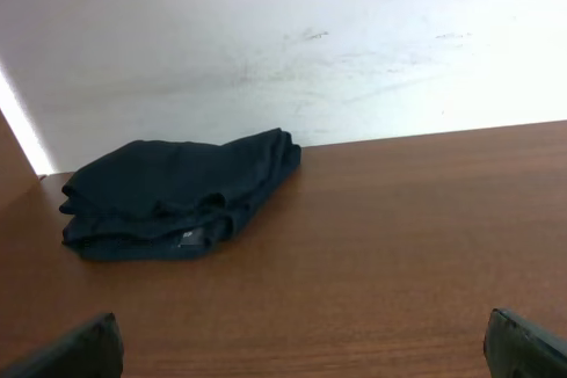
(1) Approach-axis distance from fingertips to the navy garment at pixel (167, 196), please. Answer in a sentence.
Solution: The along-axis distance from the fingertips to the navy garment at pixel (167, 196) works out to 14.0 in.
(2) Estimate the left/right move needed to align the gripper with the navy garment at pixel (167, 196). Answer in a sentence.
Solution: The horizontal offset in the image from the tool tip to the navy garment at pixel (167, 196) is 6.9 in to the left.
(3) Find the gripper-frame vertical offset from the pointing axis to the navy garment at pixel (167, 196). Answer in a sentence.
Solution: The up/down move of the end effector in its own frame that lines it up with the navy garment at pixel (167, 196) is 5.3 in down.
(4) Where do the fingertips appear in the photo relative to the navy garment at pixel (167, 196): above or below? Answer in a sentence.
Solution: In the photo, the fingertips are below the navy garment at pixel (167, 196).
